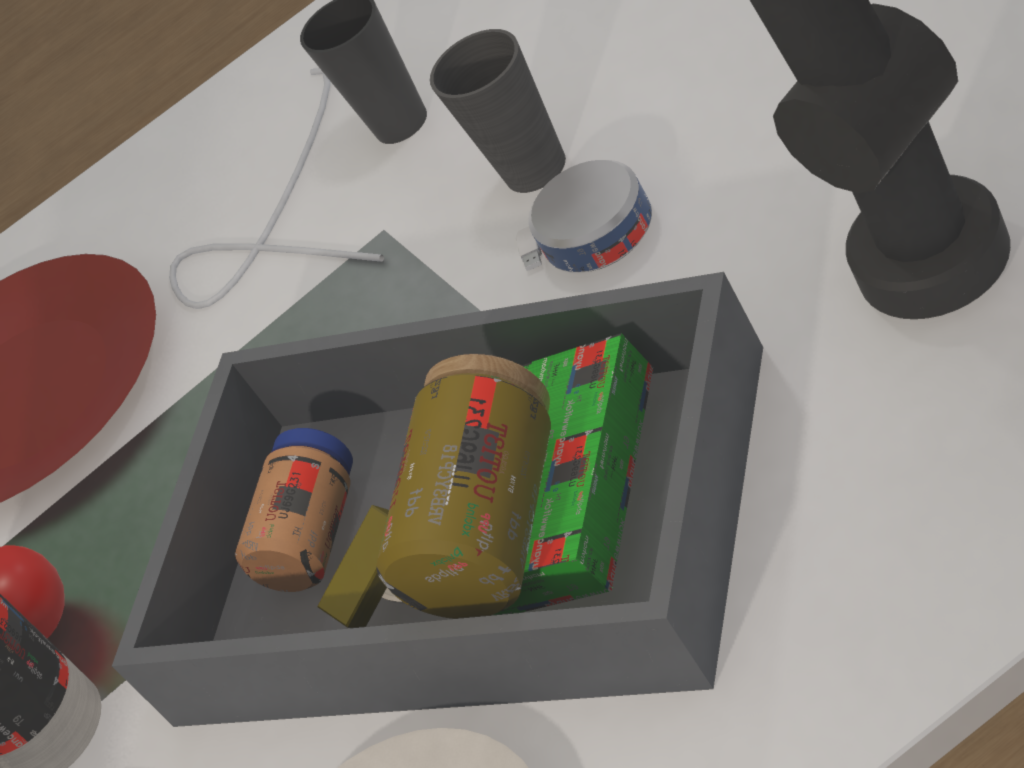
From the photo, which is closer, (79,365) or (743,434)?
(743,434)

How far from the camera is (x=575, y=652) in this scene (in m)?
1.197

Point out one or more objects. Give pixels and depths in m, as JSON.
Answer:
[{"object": "cup", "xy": [500, 107], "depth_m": 1.497}]

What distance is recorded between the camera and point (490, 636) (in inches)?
47.26

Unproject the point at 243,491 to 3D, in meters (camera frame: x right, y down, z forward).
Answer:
(-0.188, 0.075, 1.452)

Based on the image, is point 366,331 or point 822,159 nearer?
point 822,159

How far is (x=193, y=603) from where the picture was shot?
138.1cm

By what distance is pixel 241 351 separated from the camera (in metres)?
1.465

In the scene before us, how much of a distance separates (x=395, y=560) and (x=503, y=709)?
125 millimetres

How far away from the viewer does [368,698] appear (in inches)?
50.59

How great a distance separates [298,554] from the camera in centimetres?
135.1

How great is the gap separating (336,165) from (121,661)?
53.0 cm

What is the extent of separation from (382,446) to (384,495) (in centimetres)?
4.6

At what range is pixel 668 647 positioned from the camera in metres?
1.173

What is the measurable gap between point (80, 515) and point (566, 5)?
0.570 m

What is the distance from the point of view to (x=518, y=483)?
4.030ft

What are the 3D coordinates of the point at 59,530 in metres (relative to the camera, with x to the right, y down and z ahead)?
(-0.337, 0.109, 1.545)

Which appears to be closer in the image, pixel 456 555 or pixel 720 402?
pixel 456 555
